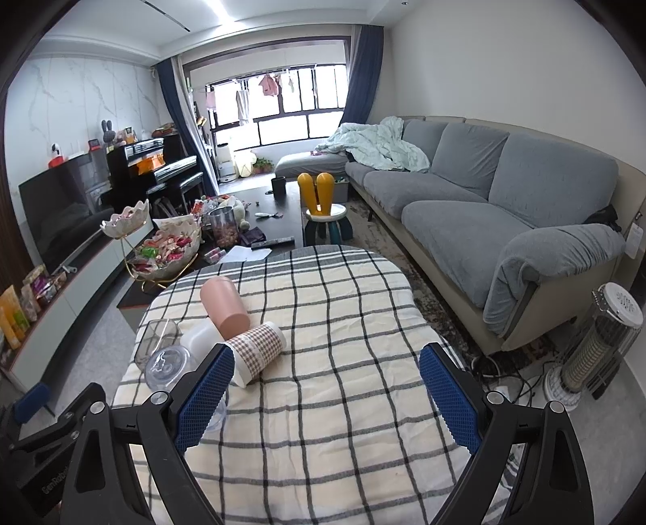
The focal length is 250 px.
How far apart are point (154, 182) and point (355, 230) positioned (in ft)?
6.28

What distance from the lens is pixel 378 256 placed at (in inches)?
22.55

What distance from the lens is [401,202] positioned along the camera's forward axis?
121.9 centimetres

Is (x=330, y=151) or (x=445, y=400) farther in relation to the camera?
(x=330, y=151)

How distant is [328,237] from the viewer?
5.497ft

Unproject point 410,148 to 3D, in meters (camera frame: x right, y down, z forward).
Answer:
(0.731, -1.132, 1.884)

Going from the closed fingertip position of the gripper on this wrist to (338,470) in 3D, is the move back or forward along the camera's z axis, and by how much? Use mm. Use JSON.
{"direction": "forward", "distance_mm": 91}

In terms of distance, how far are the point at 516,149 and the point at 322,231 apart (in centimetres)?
135.8

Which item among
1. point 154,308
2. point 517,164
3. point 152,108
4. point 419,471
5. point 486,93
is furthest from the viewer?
point 152,108

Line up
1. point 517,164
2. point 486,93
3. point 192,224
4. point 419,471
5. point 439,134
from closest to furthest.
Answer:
point 419,471, point 192,224, point 517,164, point 486,93, point 439,134

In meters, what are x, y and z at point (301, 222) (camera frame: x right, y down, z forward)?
(-0.105, -0.231, 1.020)

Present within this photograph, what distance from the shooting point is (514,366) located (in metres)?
0.74

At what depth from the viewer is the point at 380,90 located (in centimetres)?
260.5

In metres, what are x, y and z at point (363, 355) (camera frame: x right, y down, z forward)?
(0.055, 0.116, 0.356)

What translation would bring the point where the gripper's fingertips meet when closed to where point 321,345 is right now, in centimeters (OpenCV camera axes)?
(-1.0, 7.0, 25.1)

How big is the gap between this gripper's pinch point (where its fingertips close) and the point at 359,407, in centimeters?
20.9

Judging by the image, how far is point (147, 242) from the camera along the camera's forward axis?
2.415ft

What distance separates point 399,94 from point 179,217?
10.430ft

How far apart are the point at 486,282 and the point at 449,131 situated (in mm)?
1521

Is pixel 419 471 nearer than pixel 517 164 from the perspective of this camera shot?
Yes

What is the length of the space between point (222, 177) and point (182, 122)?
1746 mm

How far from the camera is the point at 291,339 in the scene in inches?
15.60

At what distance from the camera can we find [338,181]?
7.617 ft

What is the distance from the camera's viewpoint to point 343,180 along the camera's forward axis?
2.31 m

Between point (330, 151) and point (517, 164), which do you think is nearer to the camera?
point (517, 164)

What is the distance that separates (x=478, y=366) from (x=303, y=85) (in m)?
4.88

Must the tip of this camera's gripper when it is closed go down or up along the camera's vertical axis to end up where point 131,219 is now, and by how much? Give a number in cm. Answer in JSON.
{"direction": "up", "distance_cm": 21.1}
